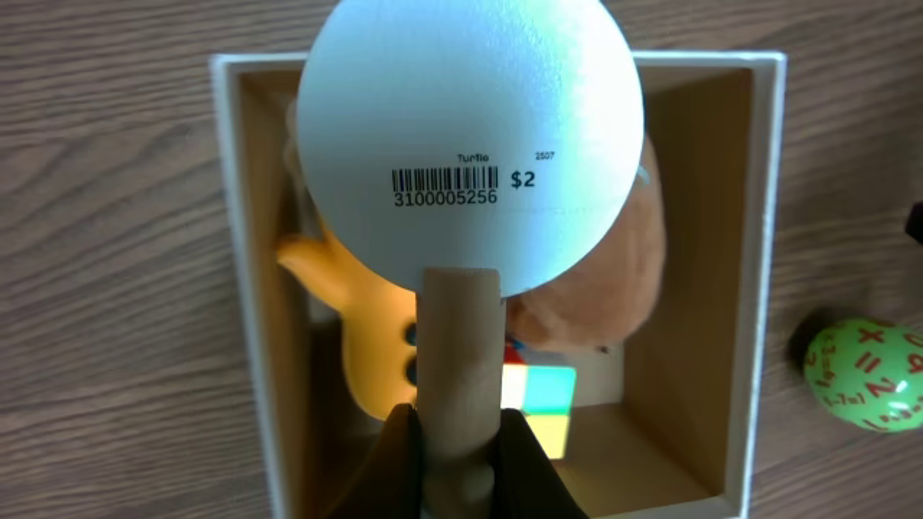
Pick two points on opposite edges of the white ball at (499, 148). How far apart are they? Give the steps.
Actual size ≈ 5.5 cm
Edges: (299, 148), (641, 148)
Apparent size = 641 − 299 = 342 px
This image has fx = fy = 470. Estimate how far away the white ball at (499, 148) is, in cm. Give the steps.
Depth = focal length × actual size / apparent size = 470 × 5.5 / 342 = 7.6 cm
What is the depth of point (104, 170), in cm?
22.3
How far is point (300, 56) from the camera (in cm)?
14.0
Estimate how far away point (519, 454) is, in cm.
7.2
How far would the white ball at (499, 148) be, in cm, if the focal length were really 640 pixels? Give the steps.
Depth = focal length × actual size / apparent size = 640 × 5.5 / 342 = 10.3 cm
